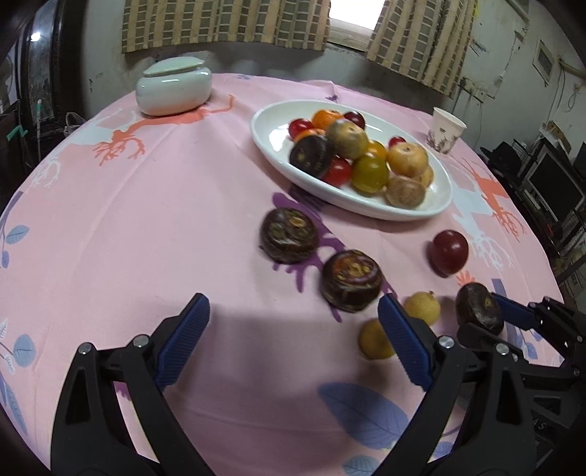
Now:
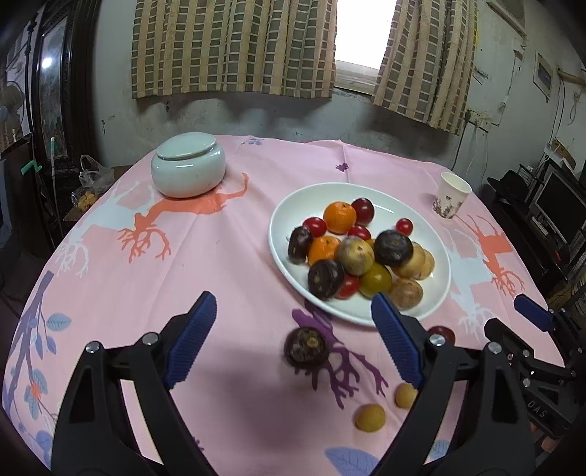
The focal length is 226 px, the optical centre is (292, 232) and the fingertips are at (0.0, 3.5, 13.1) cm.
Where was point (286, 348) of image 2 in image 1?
[263, 229]
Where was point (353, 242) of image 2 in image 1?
[344, 123]
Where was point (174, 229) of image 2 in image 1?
[151, 136]
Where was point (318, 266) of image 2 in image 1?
[303, 142]
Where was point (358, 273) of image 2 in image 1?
[351, 155]
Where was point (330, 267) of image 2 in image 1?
[319, 140]
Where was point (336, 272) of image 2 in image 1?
[325, 145]
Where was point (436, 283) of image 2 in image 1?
[436, 194]
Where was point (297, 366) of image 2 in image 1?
[277, 259]
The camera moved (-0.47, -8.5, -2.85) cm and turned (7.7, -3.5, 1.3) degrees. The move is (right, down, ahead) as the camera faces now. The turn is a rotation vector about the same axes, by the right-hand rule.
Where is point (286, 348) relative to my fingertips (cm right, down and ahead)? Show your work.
Match in image 1: (263, 229)
Lens distortion: too large to triangulate
Depth: about 18.0 cm
Right of the camera: about -0.6 cm
Down from the camera: about 10.2 cm
Offset = (right, down, depth) - fingertips = (-0.6, 10.2, 18.0) - (0.0, 3.5, 13.1) = (-0.6, 6.7, 4.9) cm
Between the fingers? no
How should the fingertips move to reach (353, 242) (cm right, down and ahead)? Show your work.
Match in image 1: (344, 123)
Lens distortion: too large to triangulate
Depth: about 22.1 cm
Right of the camera = (x - centre x) * depth / focal length = (353 - 292) * 22.1 / 226 = 6.0 cm
Down from the camera = (y - centre y) * depth / focal length = (242 - 232) * 22.1 / 226 = 1.0 cm
Offset = (right, down, depth) - fingertips = (6.0, 1.0, 22.1) - (0.0, 3.5, 13.1) = (6.0, -2.5, 9.0) cm
Between the fingers? no
